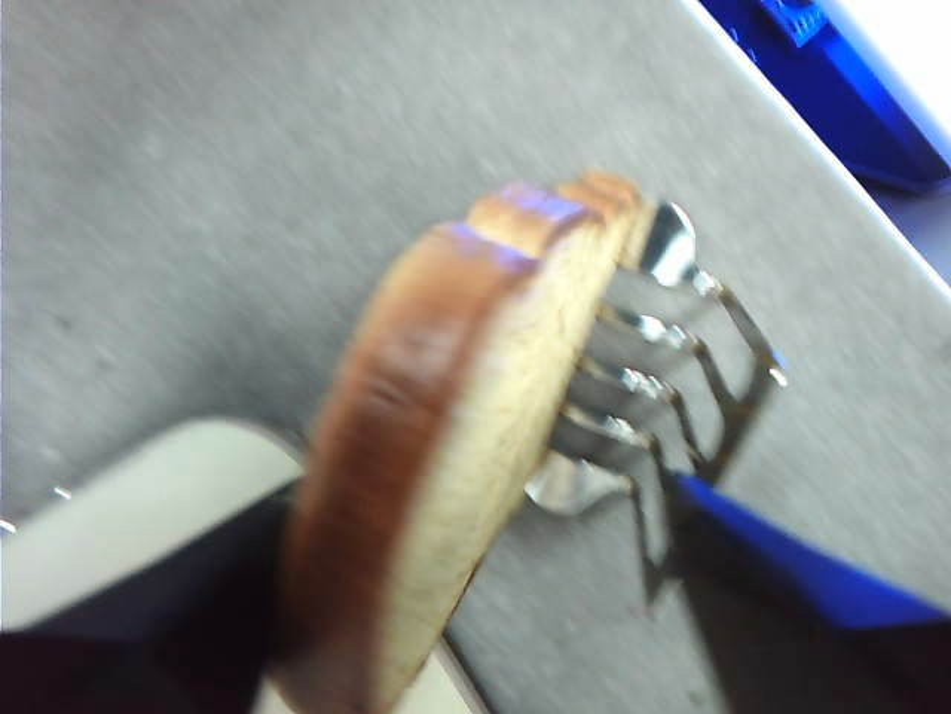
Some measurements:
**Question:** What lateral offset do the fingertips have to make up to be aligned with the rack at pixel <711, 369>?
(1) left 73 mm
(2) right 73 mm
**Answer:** 2

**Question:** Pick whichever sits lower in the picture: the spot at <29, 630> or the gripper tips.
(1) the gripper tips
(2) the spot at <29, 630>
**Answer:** 2

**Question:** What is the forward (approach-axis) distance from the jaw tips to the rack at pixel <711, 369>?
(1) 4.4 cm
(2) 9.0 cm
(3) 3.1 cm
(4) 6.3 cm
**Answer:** 2

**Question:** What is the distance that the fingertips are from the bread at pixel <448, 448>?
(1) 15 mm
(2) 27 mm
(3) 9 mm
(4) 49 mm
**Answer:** 4

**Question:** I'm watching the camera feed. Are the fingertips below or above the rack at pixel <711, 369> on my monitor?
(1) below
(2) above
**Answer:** 1

